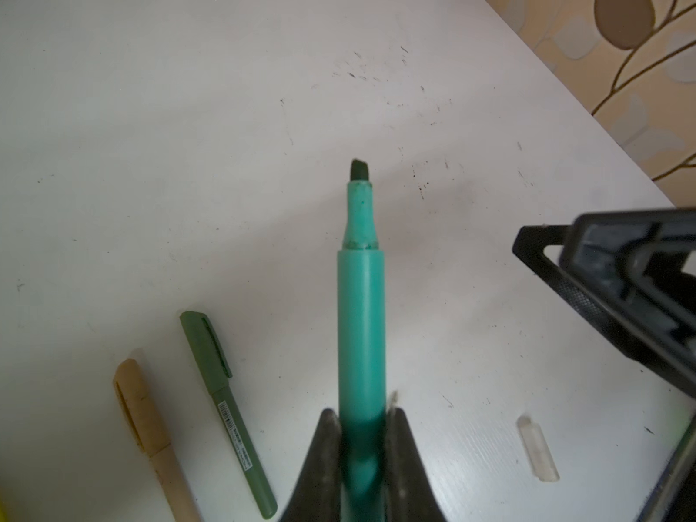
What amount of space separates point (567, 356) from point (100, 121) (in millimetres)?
469

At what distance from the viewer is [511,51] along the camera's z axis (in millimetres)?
431

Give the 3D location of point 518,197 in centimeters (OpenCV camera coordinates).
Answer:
(19.7, -6.8, 32.4)

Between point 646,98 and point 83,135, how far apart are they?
27.13 inches

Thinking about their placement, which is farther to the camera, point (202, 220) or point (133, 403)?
point (202, 220)

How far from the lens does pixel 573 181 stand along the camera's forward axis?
1.155ft

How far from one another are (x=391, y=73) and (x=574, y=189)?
0.27 metres

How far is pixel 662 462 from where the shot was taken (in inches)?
9.55

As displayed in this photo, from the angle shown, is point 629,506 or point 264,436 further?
point 629,506

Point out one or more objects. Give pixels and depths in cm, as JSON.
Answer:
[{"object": "thick teal-green plastic marker", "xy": [361, 316], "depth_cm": 9.4}]

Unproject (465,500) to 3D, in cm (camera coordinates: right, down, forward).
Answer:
(8.6, 16.2, 20.7)

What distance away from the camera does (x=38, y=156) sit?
0.25m

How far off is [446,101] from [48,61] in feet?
1.34

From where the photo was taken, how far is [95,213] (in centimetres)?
23.8

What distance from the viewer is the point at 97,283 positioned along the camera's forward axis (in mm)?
220

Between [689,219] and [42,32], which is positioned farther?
[42,32]

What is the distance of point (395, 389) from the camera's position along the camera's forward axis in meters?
0.23

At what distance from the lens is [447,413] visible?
0.743 feet
